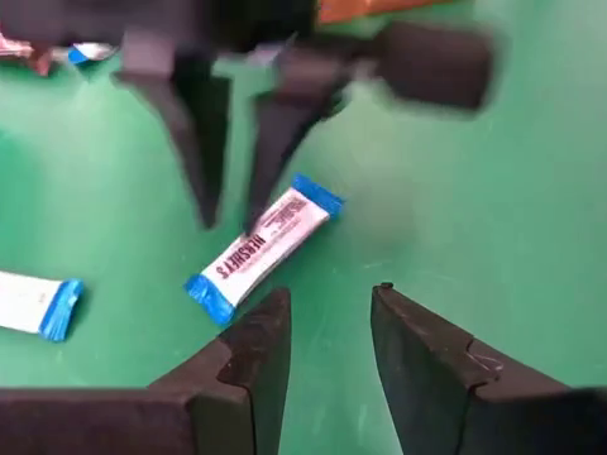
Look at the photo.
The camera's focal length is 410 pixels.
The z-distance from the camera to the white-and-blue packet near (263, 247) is 222 millimeters.
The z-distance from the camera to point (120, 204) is 259 millimeters.
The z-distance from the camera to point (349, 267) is 219 millimeters.
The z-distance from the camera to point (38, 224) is 259 millimeters.
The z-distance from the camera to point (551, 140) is 245 millimeters.
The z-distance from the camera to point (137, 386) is 200 millimeters.
